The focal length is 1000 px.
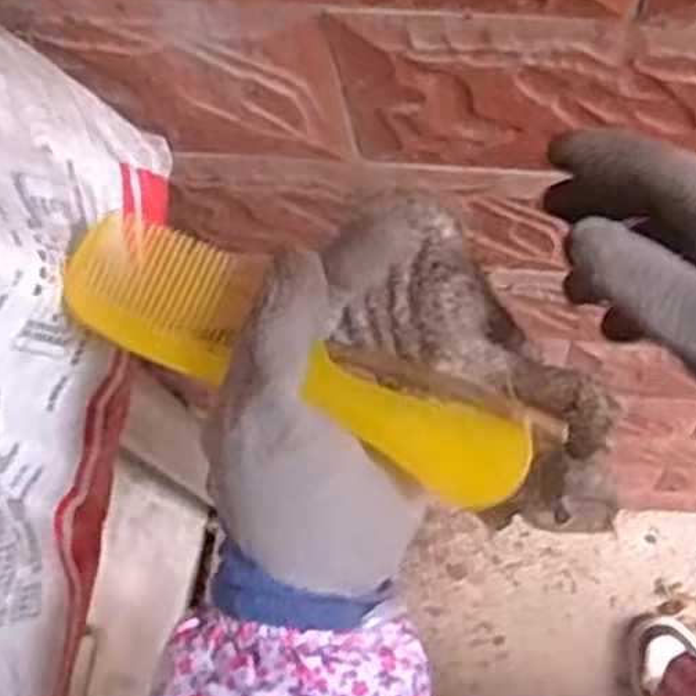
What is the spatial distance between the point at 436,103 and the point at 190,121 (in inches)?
5.34

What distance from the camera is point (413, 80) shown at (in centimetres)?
47.0

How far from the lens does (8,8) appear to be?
471 millimetres

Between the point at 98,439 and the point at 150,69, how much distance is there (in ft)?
0.58

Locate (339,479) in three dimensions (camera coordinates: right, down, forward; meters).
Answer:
(-0.001, 0.045, 0.363)

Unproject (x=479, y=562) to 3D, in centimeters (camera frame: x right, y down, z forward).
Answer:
(19.4, 30.3, 146.6)

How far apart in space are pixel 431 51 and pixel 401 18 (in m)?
0.02

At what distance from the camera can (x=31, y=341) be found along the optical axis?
40.5 cm

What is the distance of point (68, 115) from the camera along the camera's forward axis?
0.45m

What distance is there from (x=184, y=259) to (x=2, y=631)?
15.2 centimetres

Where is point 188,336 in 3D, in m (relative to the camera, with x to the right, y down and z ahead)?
(-0.059, -0.006, 0.396)

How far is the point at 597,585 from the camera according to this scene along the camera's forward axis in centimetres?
142.9

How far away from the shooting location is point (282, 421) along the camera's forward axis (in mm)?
352

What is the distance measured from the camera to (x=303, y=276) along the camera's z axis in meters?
0.36

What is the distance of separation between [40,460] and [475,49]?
0.831ft

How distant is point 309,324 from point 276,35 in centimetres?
16.7

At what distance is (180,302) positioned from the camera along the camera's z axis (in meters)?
0.39

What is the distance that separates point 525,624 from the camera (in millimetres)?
1444
